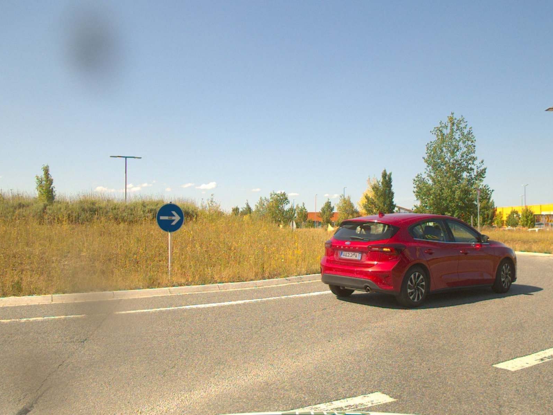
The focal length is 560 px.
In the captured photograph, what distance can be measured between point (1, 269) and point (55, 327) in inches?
205

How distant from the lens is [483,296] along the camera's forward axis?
990cm

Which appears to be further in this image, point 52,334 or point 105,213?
point 105,213

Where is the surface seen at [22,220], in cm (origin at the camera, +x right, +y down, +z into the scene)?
(-679, 33, 1523)

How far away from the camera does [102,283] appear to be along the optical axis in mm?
10618

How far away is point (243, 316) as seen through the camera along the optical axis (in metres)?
8.11

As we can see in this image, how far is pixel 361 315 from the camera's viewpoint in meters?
8.02

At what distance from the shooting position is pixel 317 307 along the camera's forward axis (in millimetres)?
8834

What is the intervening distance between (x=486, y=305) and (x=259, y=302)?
12.0 ft

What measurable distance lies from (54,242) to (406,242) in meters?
8.75

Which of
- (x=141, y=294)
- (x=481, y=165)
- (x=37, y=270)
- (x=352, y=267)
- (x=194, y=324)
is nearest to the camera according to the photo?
(x=194, y=324)

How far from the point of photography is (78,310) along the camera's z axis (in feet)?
28.7

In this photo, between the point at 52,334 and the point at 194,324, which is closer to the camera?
the point at 52,334

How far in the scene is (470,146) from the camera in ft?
161

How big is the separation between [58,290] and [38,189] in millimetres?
11058

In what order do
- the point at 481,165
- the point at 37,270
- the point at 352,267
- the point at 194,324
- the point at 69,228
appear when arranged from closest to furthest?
the point at 194,324 < the point at 352,267 < the point at 37,270 < the point at 69,228 < the point at 481,165

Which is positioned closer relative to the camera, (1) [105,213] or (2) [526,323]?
(2) [526,323]

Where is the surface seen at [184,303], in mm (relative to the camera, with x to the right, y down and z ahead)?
(-1532, 1509, 9330)

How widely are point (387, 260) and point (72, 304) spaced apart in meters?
5.16

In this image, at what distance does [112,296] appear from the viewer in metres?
9.84

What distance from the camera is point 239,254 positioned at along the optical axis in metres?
14.6

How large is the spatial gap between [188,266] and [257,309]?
3.47 m

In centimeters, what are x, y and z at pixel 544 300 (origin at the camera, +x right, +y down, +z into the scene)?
(456, 151, 935)
